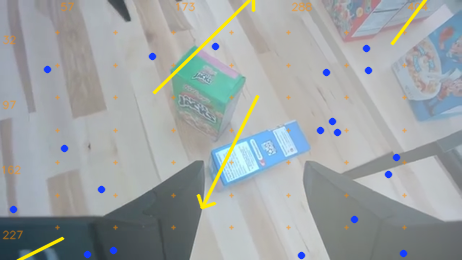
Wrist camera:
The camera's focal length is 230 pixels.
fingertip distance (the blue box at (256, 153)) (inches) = 6.8
